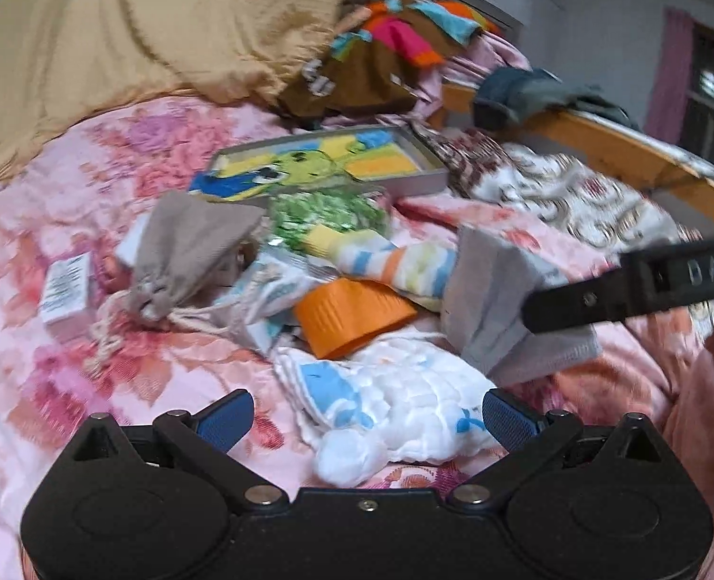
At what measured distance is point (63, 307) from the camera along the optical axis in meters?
0.227

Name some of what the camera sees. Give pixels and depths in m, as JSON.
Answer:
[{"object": "white quilted cloth", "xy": [411, 401], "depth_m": 0.169}]

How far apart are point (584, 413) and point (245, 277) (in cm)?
26.6

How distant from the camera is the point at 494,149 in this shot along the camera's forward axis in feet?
1.658

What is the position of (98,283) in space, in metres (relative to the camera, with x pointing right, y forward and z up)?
(-0.271, 0.299, 0.010)

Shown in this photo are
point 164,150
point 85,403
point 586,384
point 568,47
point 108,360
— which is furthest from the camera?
point 568,47

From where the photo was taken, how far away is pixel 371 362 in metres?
0.237

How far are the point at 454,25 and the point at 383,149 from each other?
376 millimetres

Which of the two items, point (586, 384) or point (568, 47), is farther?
point (568, 47)

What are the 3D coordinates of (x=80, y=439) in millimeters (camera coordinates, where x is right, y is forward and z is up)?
(-75, 67, -39)

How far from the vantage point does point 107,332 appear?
203 mm

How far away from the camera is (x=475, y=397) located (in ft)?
0.616

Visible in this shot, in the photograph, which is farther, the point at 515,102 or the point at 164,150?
the point at 164,150

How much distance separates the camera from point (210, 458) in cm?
7.0

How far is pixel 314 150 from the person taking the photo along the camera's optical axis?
2.094 feet

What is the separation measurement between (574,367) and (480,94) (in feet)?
1.684

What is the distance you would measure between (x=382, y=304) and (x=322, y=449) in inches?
5.72

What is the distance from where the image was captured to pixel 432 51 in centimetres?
63.3
